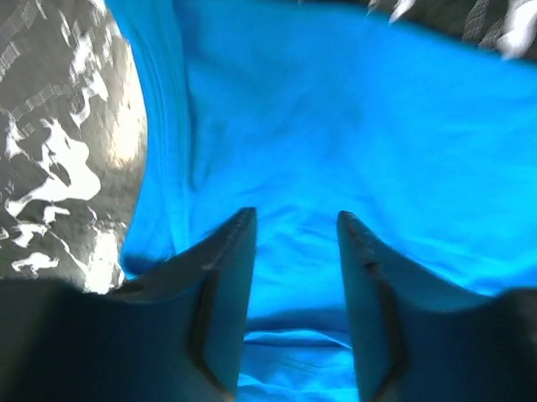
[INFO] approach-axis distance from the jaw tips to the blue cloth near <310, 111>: 1.8 inches
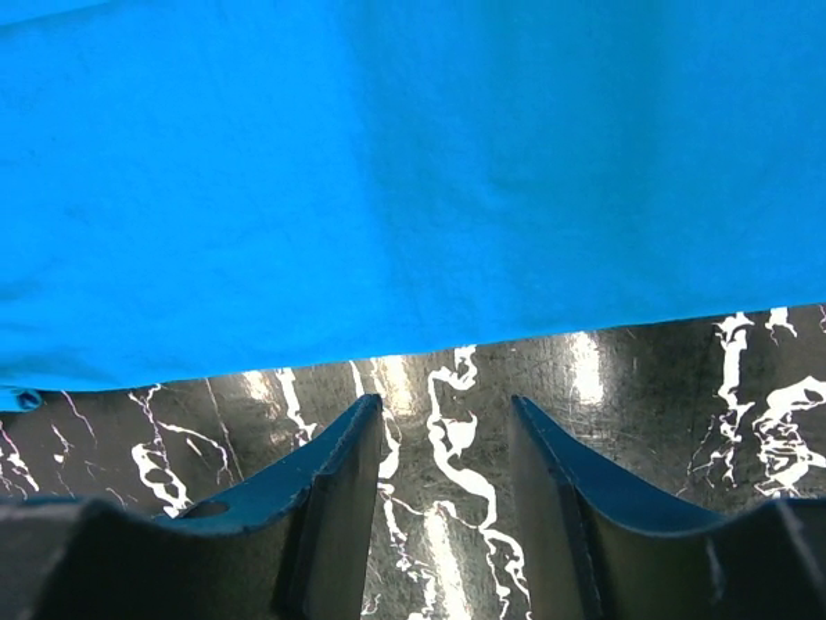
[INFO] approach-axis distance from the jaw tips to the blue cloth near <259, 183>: 4.0 inches
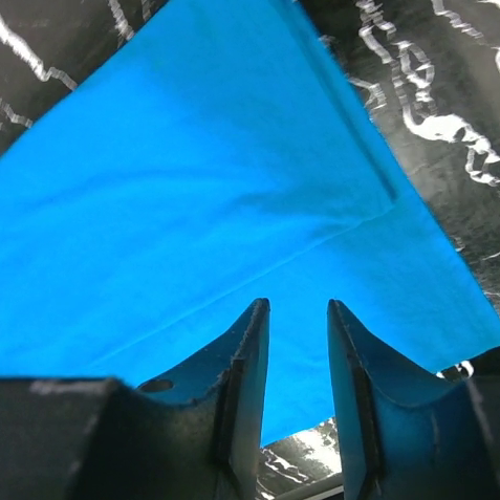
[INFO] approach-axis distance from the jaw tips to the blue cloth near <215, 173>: 4.8 inches
